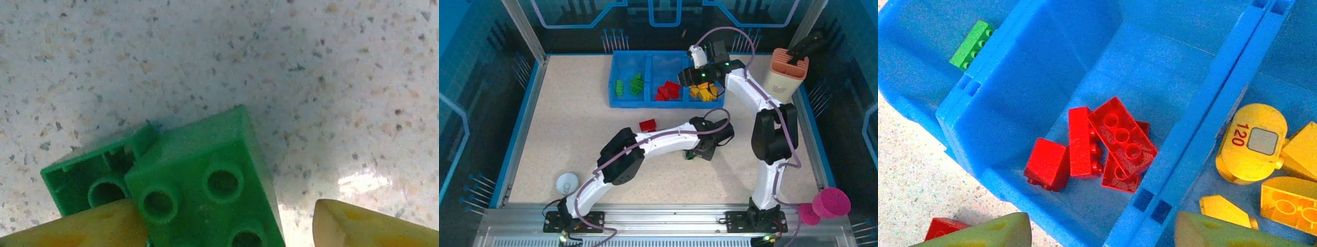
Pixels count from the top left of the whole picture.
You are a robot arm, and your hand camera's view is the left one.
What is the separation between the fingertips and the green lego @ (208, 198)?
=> Distance is 0.8 inches.
